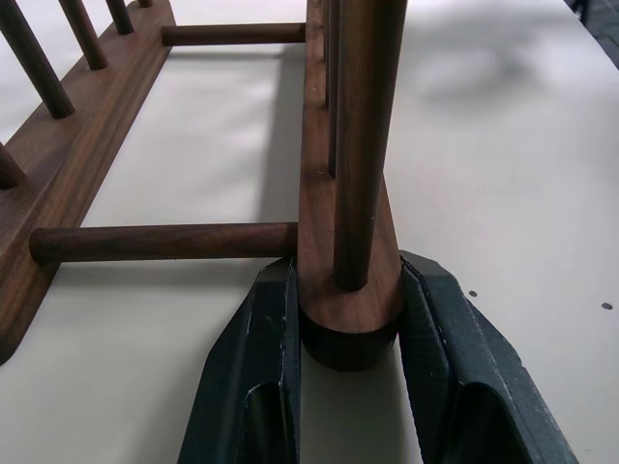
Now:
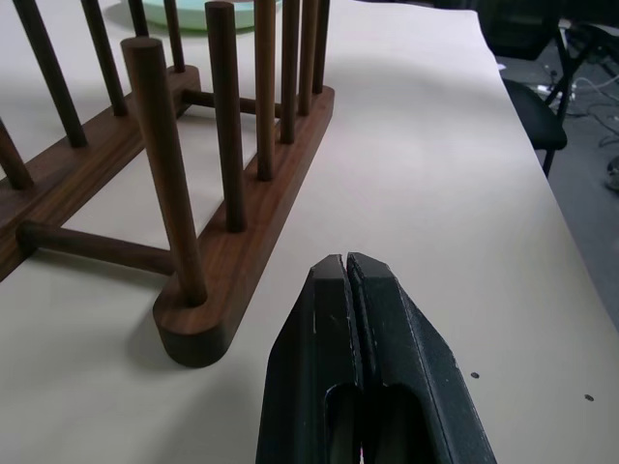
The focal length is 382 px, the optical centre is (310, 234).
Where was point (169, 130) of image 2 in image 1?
moved
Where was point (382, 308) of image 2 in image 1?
on the gripper
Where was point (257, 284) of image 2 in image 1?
hidden
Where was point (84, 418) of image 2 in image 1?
out of view
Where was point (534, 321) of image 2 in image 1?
out of view
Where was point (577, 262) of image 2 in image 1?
out of view
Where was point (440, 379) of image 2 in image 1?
on the gripper
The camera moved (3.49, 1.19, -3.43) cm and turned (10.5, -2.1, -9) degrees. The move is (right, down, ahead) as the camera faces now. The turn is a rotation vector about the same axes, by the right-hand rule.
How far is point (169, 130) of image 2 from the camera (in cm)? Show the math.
Match in image 1: it moved, so can't triangulate
Depth: about 8.3 cm
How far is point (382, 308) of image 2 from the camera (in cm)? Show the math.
Match in image 1: it moves with the camera, so can't triangulate
Depth: about 7.2 cm
